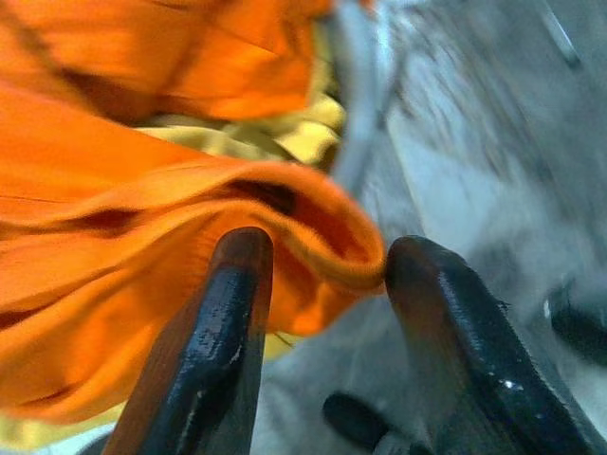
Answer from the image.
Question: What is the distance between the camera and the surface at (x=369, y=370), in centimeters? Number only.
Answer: 72

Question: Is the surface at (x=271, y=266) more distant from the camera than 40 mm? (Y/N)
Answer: Y

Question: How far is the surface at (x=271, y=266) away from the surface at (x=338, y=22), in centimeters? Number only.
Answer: 20

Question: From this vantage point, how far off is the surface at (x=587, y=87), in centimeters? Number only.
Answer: 90

